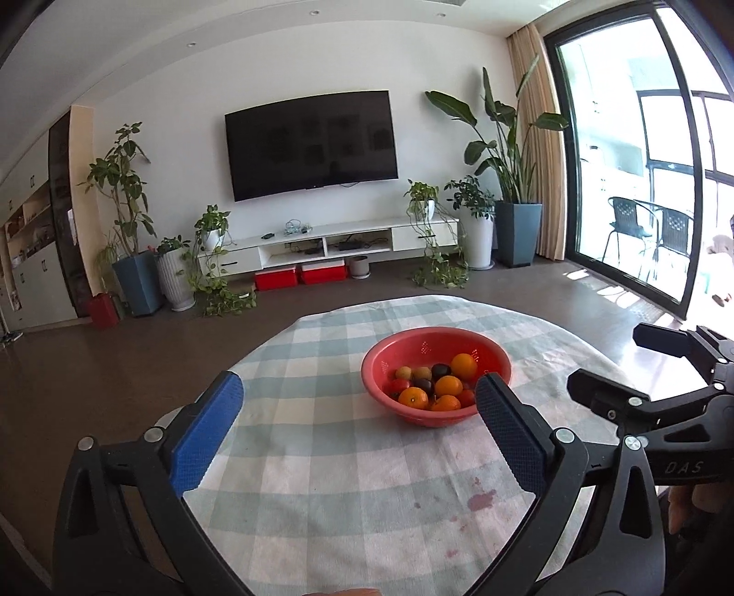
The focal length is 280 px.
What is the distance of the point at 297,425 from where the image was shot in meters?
0.34

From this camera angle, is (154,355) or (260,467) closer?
(260,467)

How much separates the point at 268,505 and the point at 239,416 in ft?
0.51

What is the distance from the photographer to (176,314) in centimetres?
198.7

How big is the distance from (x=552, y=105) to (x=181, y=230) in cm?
348.1

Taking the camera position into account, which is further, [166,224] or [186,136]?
[166,224]

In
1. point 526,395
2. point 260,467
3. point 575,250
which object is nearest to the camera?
point 260,467

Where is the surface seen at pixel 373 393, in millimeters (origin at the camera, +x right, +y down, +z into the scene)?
(17, 113, 307)

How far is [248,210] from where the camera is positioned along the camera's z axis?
2.16 meters

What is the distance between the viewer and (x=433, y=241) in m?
2.02

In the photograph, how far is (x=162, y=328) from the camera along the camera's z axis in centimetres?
178.9

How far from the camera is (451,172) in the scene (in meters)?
2.18

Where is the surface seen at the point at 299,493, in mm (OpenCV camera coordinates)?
(-62, 210, 239)

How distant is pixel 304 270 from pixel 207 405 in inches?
85.28

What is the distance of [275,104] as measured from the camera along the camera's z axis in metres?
1.82

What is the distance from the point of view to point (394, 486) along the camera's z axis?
0.24 meters

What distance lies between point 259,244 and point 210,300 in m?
0.59

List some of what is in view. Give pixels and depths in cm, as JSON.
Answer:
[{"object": "red perforated bowl", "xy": [492, 355], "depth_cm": 35.5}, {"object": "checked cloth", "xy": [330, 459], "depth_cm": 28.3}]
